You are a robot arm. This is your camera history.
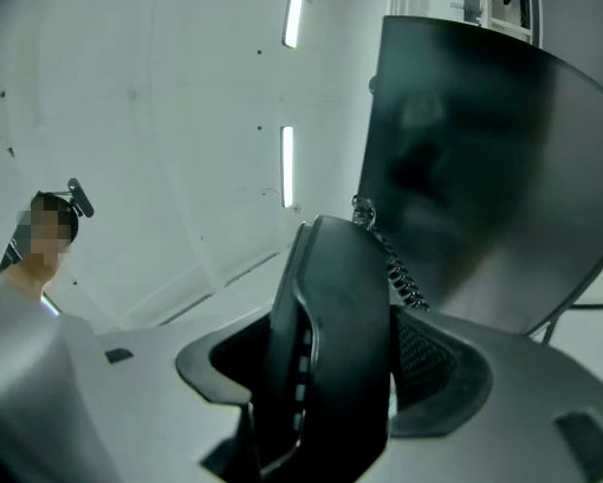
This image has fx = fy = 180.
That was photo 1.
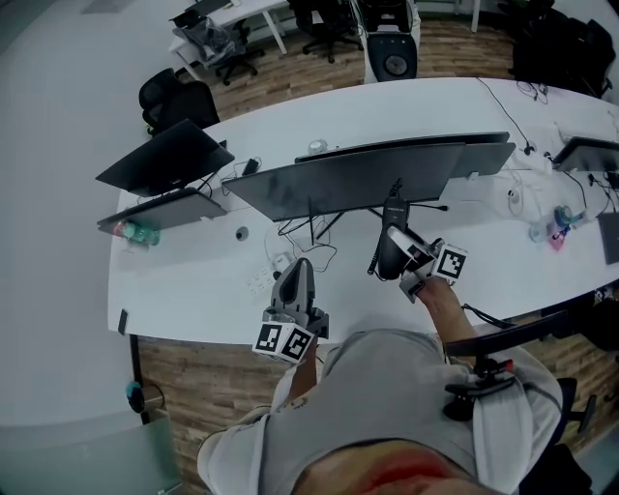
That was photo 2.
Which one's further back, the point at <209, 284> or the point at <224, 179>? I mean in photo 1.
point at <209, 284>
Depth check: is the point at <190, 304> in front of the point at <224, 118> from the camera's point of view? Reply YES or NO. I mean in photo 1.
NO
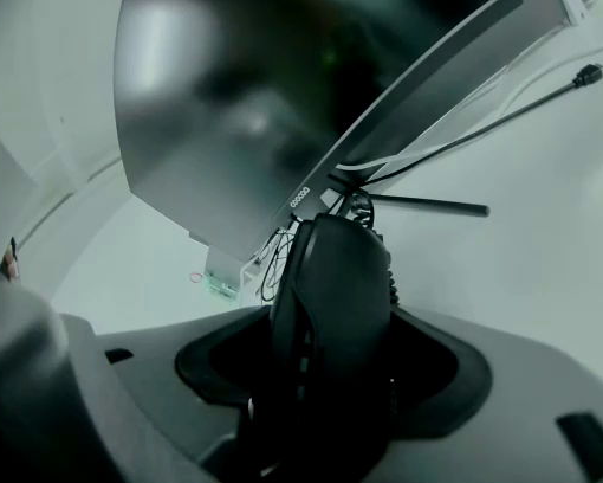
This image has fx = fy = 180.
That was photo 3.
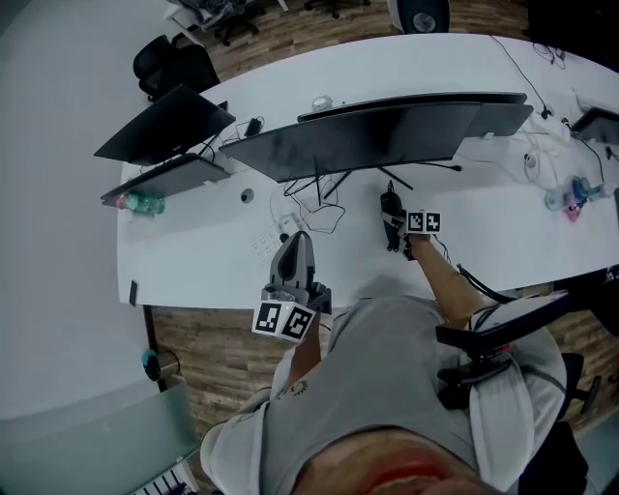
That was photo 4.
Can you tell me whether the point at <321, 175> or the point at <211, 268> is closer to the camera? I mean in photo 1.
point at <211, 268>
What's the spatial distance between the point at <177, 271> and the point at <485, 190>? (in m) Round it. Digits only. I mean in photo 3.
2.2
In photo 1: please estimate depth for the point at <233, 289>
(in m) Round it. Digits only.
3.1
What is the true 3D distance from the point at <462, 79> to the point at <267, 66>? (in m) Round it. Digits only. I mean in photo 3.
0.2
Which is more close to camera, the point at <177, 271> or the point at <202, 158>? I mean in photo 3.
point at <202, 158>
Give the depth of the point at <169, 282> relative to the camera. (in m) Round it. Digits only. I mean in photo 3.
1.6
